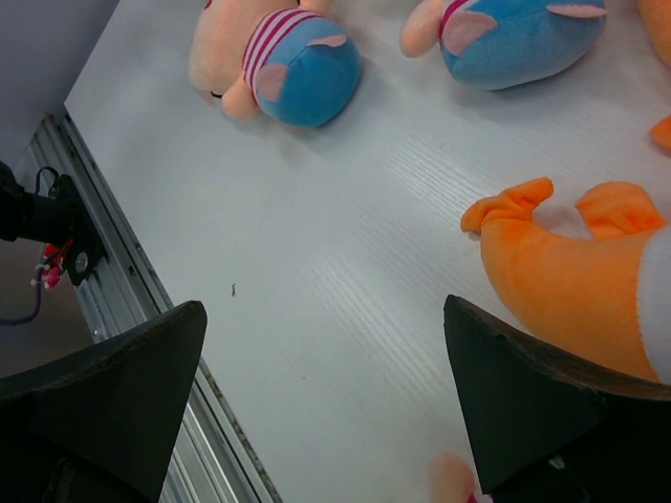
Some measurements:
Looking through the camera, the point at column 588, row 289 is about 18.2 centimeters away.
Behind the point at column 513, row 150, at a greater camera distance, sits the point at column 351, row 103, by 8.4 centimeters.
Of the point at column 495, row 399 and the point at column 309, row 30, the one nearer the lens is the point at column 495, row 399.
